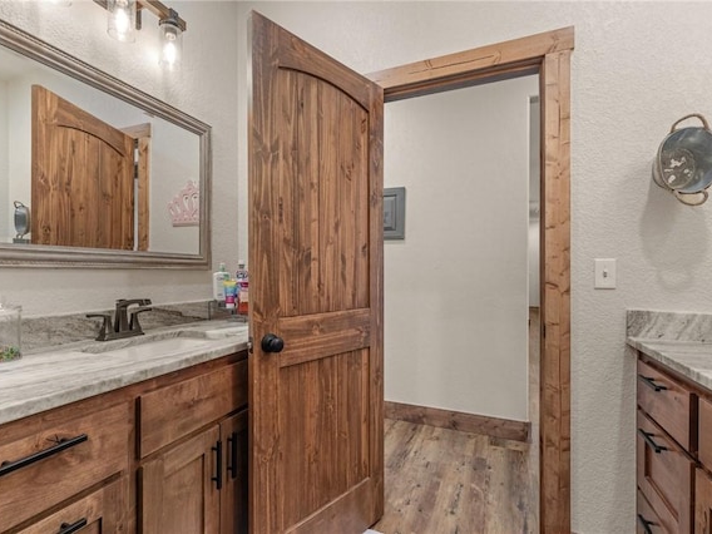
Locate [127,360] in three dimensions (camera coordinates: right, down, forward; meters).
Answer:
(-0.71, 0.29, 1.26)

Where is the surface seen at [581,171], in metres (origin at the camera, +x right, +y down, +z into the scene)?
(0.96, -0.41, 1.80)

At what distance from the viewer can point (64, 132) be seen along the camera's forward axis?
154 cm

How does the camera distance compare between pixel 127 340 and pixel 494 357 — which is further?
pixel 494 357

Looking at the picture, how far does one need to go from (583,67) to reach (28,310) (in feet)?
7.81

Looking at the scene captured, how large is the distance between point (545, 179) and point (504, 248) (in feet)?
3.65

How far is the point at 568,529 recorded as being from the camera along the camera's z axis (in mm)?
1772

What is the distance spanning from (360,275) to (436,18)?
4.31 feet

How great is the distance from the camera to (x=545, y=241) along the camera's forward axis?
1830mm

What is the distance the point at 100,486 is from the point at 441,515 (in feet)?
5.11

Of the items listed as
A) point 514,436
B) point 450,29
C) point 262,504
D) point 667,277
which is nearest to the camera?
point 262,504

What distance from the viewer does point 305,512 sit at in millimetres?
1592

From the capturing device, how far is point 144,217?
1874 millimetres

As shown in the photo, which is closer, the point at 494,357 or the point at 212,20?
the point at 212,20

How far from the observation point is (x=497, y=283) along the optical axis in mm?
2905

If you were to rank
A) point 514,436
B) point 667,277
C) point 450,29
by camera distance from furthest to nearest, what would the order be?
point 514,436 > point 450,29 > point 667,277

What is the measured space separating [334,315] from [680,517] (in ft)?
4.20

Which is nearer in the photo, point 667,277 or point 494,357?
point 667,277

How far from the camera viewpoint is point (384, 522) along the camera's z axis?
6.41ft

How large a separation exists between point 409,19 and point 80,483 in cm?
228

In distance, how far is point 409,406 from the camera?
314cm

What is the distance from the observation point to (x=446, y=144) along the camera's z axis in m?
3.04

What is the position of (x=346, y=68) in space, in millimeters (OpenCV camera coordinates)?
(-42, -866, 1802)
